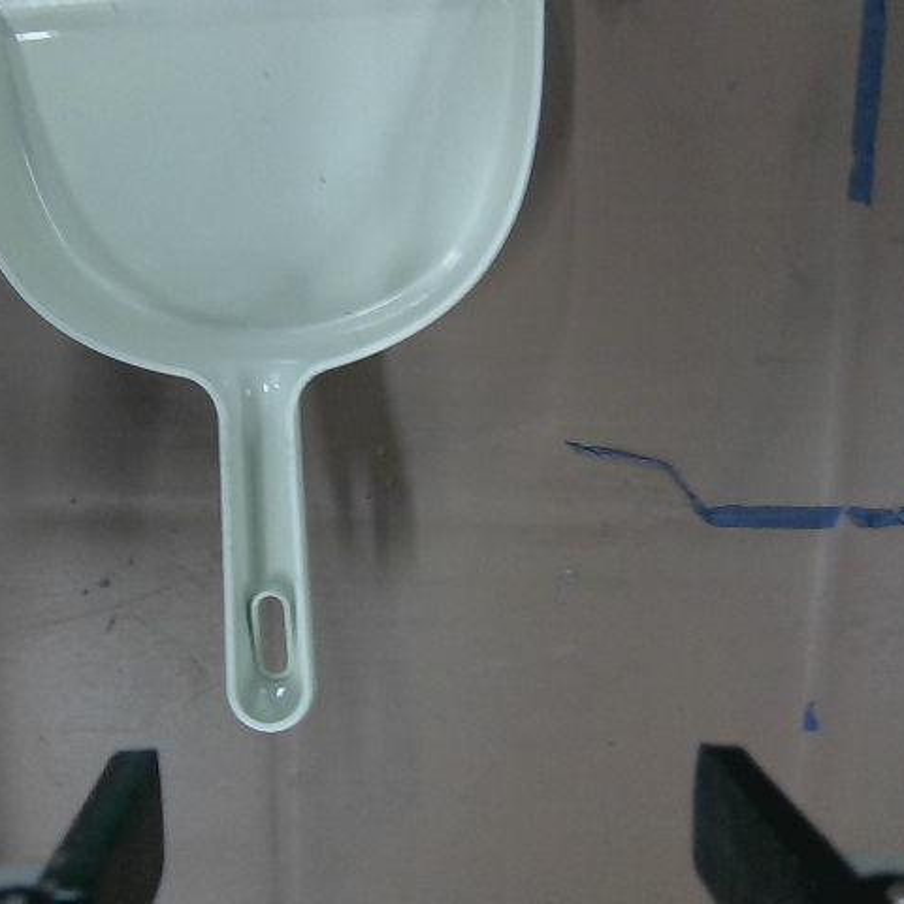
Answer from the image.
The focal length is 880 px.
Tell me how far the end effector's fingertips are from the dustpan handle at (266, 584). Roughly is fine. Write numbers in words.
seventeen centimetres
